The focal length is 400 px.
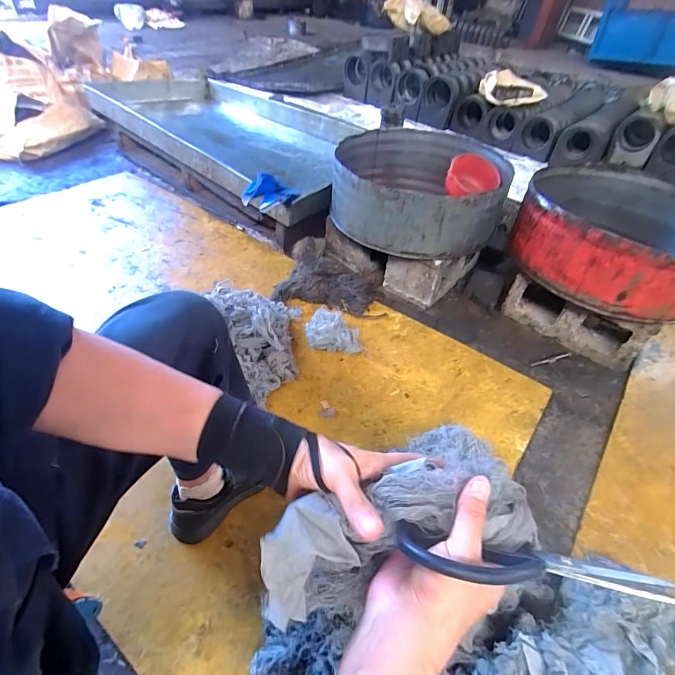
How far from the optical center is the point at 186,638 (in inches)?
25.64

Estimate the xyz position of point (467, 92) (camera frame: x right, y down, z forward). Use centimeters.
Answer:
(74.4, -140.4, 228.0)

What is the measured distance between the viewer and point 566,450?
946 millimetres

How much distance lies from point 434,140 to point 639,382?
101.2 centimetres

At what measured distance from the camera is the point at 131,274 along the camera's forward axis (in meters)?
1.335

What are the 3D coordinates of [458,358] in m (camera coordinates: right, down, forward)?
(0.342, 0.060, 1.128)

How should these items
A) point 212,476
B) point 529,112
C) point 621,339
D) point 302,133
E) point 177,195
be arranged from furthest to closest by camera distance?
1. point 529,112
2. point 302,133
3. point 177,195
4. point 621,339
5. point 212,476

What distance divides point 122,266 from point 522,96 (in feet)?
7.707

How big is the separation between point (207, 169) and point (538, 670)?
169.2 cm

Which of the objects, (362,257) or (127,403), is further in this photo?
(362,257)

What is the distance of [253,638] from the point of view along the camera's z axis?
0.650m

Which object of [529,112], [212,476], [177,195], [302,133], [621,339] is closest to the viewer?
[212,476]

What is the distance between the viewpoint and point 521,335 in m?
1.222

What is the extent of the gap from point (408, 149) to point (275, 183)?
51.3 cm

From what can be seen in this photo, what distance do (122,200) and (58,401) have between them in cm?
164.0

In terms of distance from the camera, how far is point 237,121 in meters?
2.143

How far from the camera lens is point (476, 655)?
0.617 m

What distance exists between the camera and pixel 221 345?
0.526 meters

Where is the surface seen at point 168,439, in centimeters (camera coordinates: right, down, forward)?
(-13.9, 8.4, 32.8)

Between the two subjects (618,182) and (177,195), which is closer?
(618,182)

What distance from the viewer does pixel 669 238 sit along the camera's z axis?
125.2 centimetres

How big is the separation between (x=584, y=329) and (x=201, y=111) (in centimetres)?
209.6

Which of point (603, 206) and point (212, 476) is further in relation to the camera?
point (603, 206)
